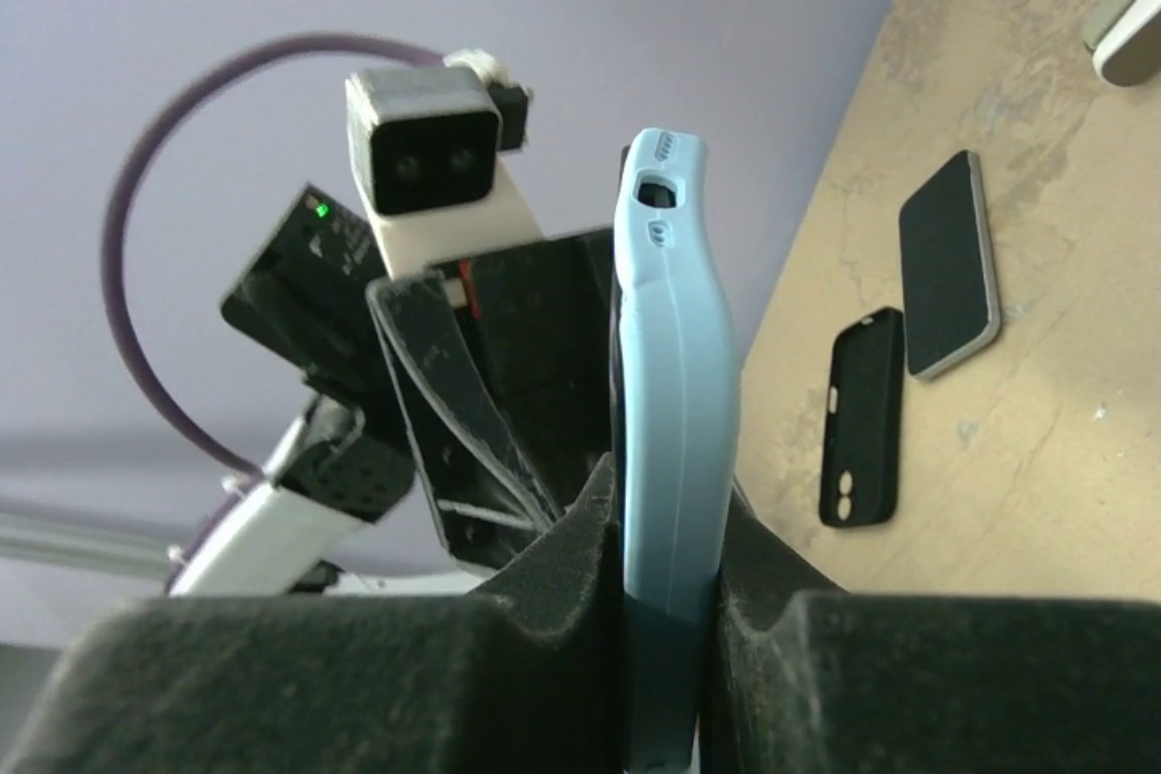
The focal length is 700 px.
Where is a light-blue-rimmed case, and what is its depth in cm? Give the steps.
Location: (674, 402)
Opposite edges: (617, 451), (736, 448)
Apparent size = sqrt((736 - 617)**2 + (451 - 448)**2) = 119 px
Physical size ~ 1.3 cm
Distance from the camera = focal length * physical size / apparent size = 700 * 1.3 / 119 = 7.6 cm
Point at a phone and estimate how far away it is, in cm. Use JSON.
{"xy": [945, 233], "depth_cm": 44.4}
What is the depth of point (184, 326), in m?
0.65
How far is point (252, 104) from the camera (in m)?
0.58
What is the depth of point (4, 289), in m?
0.61
